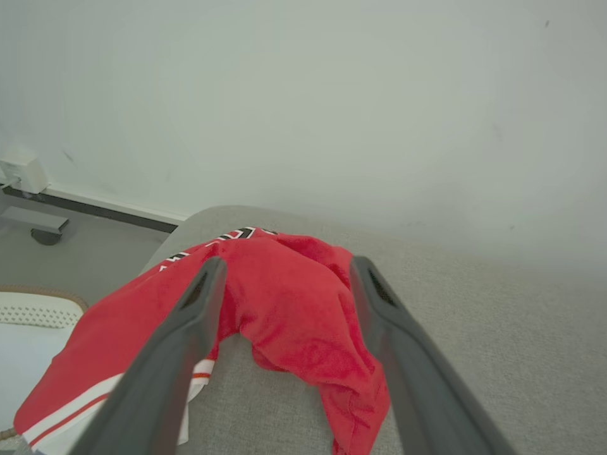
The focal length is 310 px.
Hey, which is nearer the camera, the point at (186, 35) or the white box at (22, 174)? the point at (186, 35)
Estimate the camera's range to the point at (397, 38). ~46.0 centimeters
Is the point at (293, 149) further back in the scene than the point at (391, 229)? Write 1 for yes and 0 for no. 0
How far from the camera would you say the point at (459, 117) is? ~52.3 centimeters
